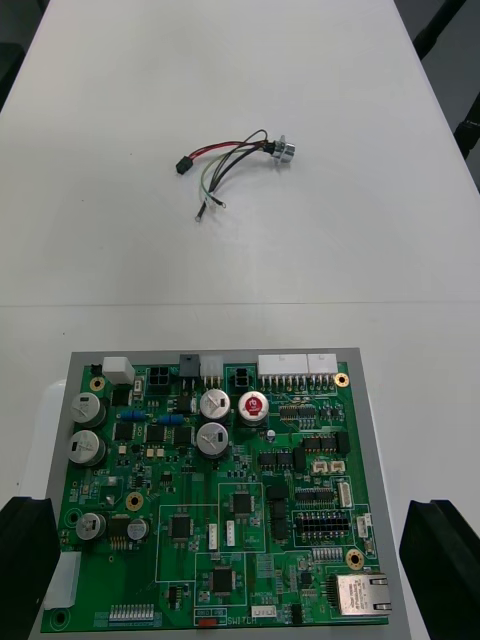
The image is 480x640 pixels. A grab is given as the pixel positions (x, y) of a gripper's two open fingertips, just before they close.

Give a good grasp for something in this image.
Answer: [[209, 472], [218, 383]]

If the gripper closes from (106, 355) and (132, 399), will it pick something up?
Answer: Yes

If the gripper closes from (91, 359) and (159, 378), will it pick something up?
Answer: Yes

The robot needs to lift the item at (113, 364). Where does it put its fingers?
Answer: [[114, 402], [139, 353]]

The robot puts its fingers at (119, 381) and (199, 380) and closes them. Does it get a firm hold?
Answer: No

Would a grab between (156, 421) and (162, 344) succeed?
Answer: Yes

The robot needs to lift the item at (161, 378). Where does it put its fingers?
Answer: [[158, 341], [164, 426]]

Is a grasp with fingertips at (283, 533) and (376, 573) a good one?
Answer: No

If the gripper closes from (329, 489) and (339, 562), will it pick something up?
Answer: No

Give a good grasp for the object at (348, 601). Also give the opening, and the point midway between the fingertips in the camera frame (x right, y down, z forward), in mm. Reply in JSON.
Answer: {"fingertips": [[353, 549], [364, 639]], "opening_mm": 38, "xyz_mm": [64, 140, 200]}

